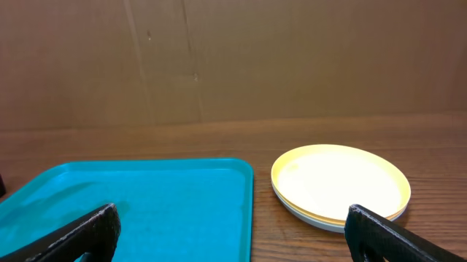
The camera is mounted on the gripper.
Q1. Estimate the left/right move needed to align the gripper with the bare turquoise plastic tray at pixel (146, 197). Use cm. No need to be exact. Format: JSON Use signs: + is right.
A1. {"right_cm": -14}

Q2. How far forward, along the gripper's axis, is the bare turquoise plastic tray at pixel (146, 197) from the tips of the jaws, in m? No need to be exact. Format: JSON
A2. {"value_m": 0.23}

